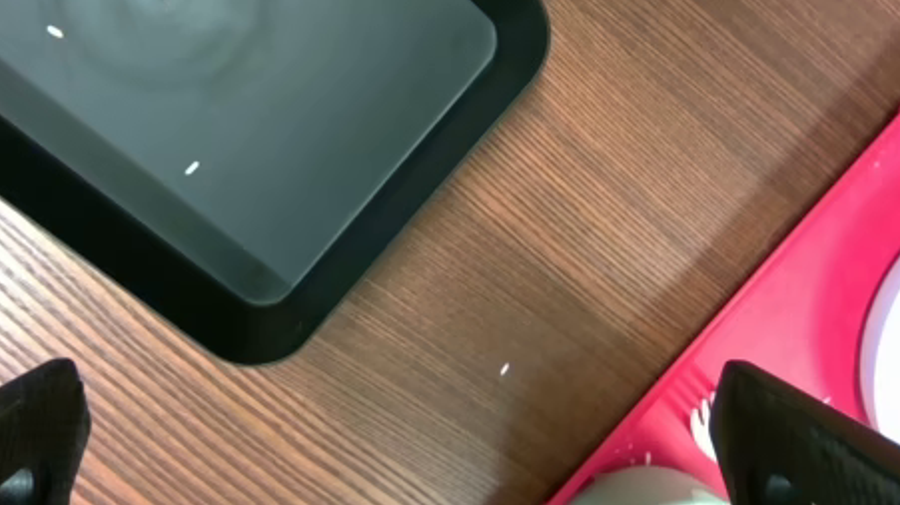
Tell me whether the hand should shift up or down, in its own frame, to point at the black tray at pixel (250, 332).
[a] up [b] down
b
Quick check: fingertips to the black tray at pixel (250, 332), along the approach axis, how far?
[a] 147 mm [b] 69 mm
a
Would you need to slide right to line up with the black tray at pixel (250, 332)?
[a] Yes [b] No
b
